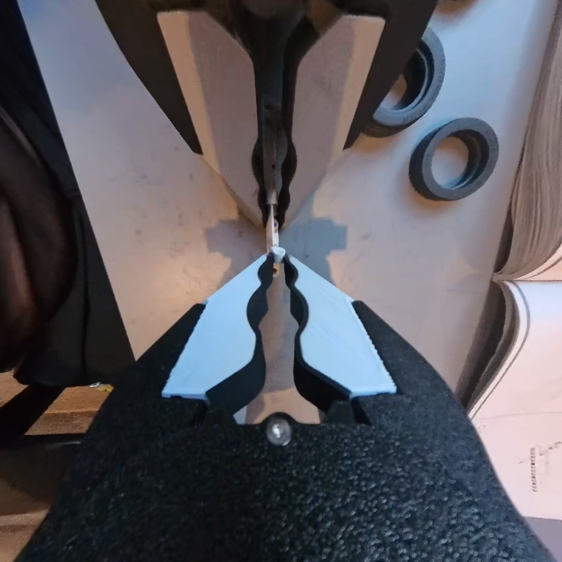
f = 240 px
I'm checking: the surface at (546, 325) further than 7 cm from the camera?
Yes.
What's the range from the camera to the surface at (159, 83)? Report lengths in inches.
Approximately 3 in.
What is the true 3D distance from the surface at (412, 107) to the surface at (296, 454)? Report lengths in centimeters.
Approximately 16 cm.
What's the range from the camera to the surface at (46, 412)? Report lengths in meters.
Approximately 1.11 m.
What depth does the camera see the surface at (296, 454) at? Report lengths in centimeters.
Approximately 5 cm.
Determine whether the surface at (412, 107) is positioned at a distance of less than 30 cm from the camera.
Yes.
